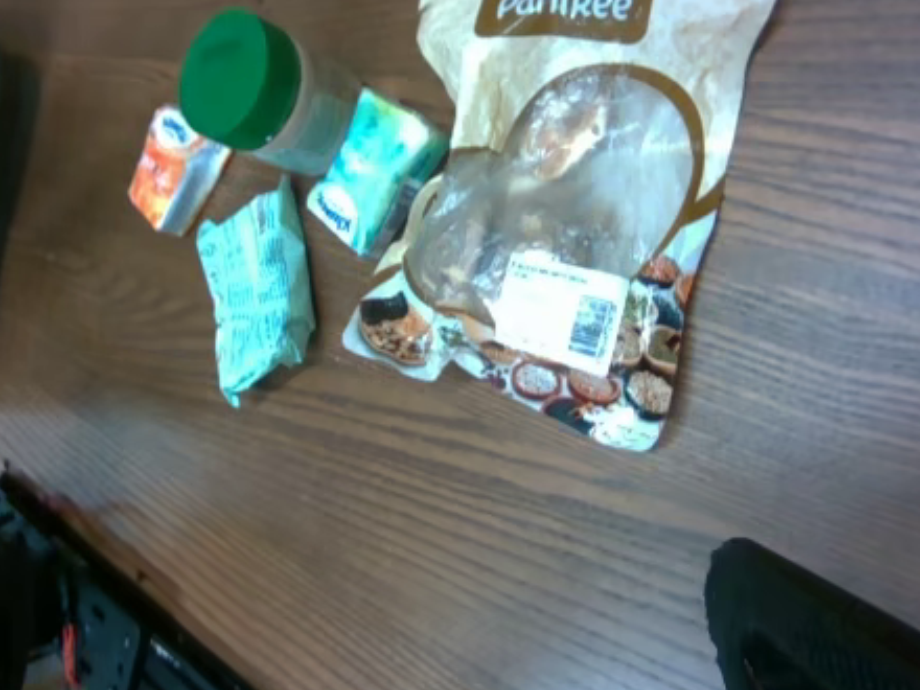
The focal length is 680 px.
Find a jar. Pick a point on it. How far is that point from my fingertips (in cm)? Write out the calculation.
Where the fingertips would meet: pixel (383, 570), depth ≈ 9.5 cm
Jar: pixel (268, 97), depth ≈ 32.4 cm
Ahead = object depth − fingertip depth = 32.4 − 9.5 = 22.9 cm
Right of the fingertips ≈ -5.5 cm
Down from the fingertips ≈ -14.2 cm
Total distance = √(ahead² + right² + down²) = √(22.9² + (-5.5)² + (-14.2)²) = 27.5 cm
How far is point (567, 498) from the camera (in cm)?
30.4
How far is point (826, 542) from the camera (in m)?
0.25
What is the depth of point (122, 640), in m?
0.44
